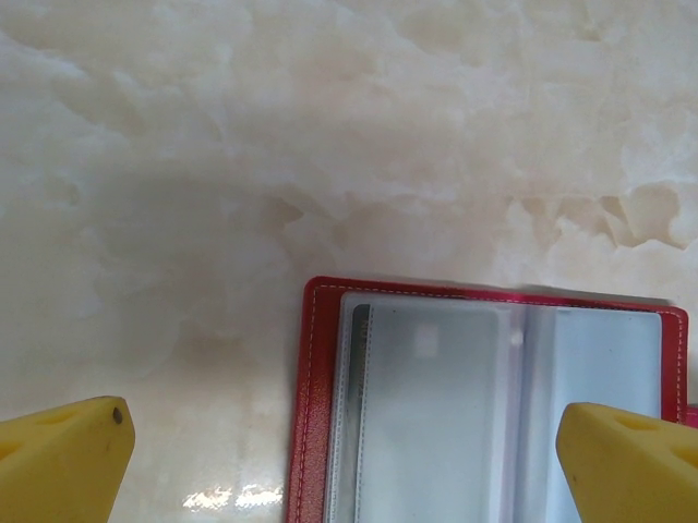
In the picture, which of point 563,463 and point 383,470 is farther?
point 383,470

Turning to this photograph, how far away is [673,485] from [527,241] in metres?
0.112

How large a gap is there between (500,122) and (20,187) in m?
0.164

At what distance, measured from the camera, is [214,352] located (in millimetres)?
139

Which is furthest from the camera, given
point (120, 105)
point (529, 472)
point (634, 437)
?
point (529, 472)

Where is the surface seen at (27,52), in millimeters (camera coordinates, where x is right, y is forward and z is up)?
(-96, 129, 65)

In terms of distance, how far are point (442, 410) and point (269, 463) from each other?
63 millimetres

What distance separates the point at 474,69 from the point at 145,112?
119 mm

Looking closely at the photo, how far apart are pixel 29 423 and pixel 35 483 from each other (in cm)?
1.5

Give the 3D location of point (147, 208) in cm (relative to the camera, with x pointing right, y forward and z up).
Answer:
(-6.1, 13.5, 1.8)

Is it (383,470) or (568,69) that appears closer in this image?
(383,470)

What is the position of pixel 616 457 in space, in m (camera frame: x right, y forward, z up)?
(0.049, 0.076, -0.034)

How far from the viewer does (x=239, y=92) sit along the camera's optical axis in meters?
0.142

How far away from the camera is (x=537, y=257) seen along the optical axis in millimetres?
165

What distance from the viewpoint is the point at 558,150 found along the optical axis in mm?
169

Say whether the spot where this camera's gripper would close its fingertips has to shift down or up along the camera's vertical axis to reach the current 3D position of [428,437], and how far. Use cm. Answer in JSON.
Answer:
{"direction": "down", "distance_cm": 2.8}

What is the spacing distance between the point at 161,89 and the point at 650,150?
0.193m

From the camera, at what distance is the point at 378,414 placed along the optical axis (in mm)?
149

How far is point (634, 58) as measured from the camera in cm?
17.8

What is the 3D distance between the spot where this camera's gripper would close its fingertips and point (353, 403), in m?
0.053

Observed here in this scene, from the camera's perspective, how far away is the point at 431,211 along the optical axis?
0.156 m

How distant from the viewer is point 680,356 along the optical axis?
0.577 ft

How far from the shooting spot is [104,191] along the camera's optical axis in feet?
0.435

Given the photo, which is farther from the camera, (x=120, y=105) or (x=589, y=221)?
(x=589, y=221)

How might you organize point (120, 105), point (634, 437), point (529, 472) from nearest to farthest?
point (634, 437)
point (120, 105)
point (529, 472)

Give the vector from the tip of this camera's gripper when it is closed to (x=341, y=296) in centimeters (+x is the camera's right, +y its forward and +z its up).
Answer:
(-0.1, 4.9, 2.4)

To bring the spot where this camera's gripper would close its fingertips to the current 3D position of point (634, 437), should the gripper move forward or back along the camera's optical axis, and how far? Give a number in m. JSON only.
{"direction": "back", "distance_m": 0.020}
